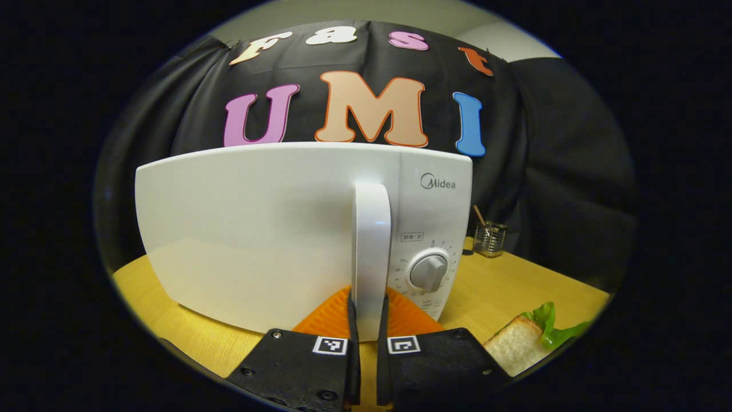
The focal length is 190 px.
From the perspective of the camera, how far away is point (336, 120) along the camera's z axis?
0.453m

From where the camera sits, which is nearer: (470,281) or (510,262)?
(470,281)

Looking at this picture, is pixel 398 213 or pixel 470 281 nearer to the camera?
pixel 398 213

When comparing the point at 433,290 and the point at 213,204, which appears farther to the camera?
the point at 433,290

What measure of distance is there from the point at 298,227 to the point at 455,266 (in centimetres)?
14.5

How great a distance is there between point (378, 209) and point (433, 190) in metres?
0.057

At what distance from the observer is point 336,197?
121 millimetres

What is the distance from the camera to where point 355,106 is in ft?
1.478

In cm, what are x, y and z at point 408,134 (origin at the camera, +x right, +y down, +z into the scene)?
(13.0, -25.3, 49.3)

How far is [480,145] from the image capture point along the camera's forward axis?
1.734ft

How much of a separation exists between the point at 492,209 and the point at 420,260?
25.95 inches

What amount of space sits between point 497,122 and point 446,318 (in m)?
0.785

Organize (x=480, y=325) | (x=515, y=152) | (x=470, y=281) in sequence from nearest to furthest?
(x=480, y=325), (x=470, y=281), (x=515, y=152)

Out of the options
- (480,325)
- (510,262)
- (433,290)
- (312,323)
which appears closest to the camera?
(312,323)

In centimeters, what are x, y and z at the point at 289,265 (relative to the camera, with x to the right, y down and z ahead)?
(-5.8, 4.9, 12.5)

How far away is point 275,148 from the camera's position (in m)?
0.108

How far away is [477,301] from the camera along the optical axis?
24.0cm

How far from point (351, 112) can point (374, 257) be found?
495mm

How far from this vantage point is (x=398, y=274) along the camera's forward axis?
0.141 m

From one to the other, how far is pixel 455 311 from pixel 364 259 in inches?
9.66

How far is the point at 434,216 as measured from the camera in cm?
13.6

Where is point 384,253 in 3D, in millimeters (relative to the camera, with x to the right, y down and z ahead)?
(11, 28, 98)

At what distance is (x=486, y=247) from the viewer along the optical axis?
433mm
